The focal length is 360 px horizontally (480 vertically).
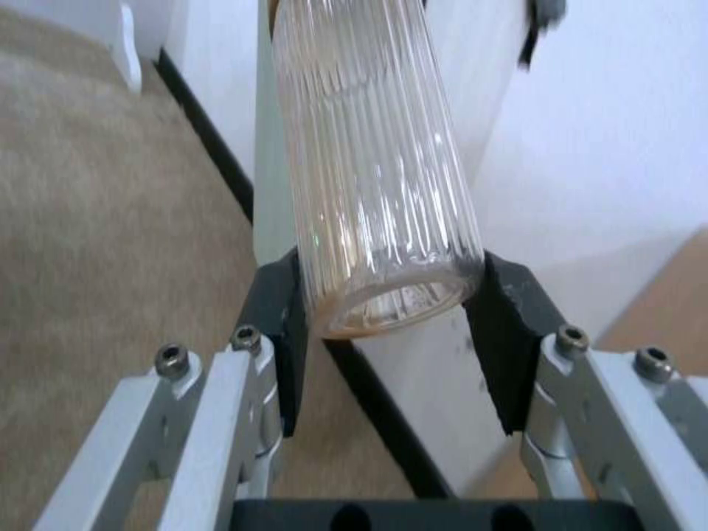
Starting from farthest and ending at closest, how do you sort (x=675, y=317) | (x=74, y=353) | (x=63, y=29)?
(x=63, y=29) → (x=74, y=353) → (x=675, y=317)

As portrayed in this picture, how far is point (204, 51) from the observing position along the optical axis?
0.869 metres

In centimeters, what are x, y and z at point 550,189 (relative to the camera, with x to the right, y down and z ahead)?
(24.4, -7.2, 44.5)

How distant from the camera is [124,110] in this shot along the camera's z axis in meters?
0.781

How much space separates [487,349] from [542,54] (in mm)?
439

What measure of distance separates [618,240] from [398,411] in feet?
1.156

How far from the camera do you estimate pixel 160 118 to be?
84.3 cm

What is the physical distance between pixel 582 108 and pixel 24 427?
651mm

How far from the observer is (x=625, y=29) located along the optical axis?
0.392 meters

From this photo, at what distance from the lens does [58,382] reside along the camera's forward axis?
1.305 ft

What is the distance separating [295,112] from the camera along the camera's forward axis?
4.42 inches

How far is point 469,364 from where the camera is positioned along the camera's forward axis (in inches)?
20.23

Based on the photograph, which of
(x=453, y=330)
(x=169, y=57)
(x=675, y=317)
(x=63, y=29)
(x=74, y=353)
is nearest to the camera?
(x=675, y=317)

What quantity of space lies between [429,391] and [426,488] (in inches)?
4.35

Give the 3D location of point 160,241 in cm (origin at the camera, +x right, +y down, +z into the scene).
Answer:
(-32.7, -3.2, 60.8)

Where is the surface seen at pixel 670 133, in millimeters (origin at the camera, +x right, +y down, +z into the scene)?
(331, -104, 374)

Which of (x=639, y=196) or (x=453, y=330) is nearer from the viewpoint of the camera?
(x=639, y=196)

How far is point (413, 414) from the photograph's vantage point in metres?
0.575

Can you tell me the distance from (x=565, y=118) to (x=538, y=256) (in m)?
0.128

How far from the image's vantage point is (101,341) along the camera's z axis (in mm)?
451

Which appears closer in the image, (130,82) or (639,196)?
(639,196)

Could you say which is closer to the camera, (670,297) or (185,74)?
(670,297)

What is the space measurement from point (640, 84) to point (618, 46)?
0.040m
